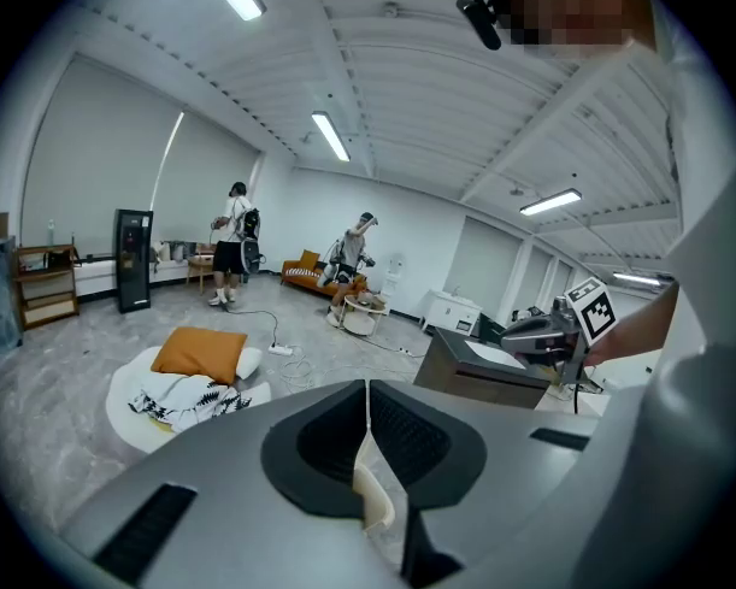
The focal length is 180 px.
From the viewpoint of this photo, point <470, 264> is 3.7m away.
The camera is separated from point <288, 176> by 3.6m.
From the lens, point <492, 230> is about 3.5m away.
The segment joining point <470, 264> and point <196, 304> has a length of 4.9m.
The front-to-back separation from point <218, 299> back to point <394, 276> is 1.7m.
